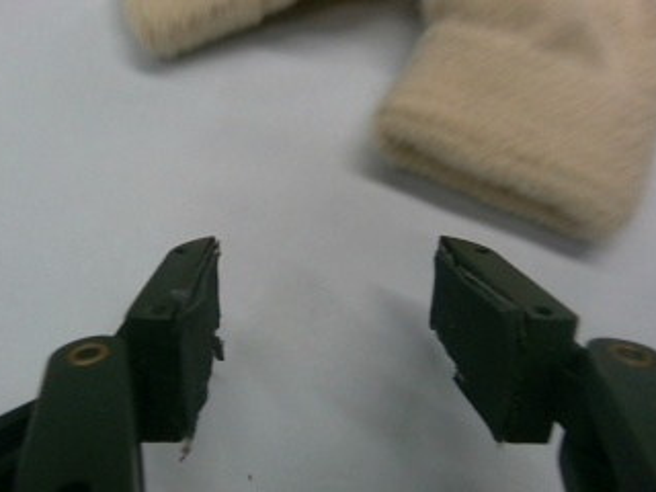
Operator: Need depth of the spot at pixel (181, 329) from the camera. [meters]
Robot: Roughly 0.066 meters.
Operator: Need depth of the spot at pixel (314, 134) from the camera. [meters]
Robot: Roughly 0.159 meters.
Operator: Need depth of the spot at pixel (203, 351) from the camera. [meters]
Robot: Roughly 0.078 meters.
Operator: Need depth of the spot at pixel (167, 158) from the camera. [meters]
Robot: Roughly 0.150 meters.
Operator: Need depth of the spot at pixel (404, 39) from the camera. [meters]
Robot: Roughly 0.187 meters.
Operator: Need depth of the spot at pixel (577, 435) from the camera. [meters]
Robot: Roughly 0.070 meters.
